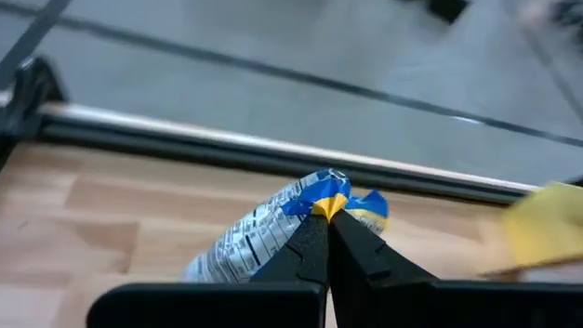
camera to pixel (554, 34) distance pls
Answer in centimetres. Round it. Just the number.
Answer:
318
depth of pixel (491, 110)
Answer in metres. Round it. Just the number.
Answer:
2.16
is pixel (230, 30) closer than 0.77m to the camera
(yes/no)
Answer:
No
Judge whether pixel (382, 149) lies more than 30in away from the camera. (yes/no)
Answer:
Yes
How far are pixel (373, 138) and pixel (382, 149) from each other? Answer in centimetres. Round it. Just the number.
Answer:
7
